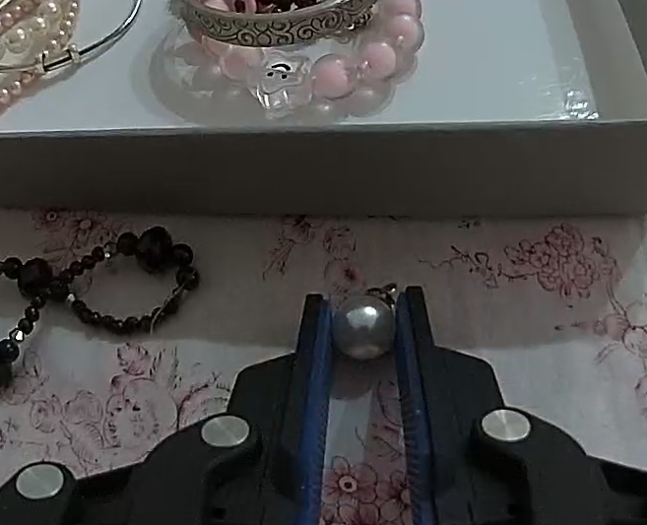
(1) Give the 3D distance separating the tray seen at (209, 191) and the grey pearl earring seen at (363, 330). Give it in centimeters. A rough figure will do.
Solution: 5 centimetres
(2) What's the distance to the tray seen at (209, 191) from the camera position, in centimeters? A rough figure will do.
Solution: 14 centimetres
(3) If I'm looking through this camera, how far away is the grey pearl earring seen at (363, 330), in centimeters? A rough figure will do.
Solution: 12 centimetres
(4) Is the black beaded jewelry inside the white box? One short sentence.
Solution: No, it's lying on the floral cloth outside the box.
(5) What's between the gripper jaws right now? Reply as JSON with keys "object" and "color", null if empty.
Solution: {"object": "pearl-like bead jewelry piece", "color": "silver-grey"}
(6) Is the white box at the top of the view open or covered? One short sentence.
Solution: The white box is open, with the jewelry inside visible.
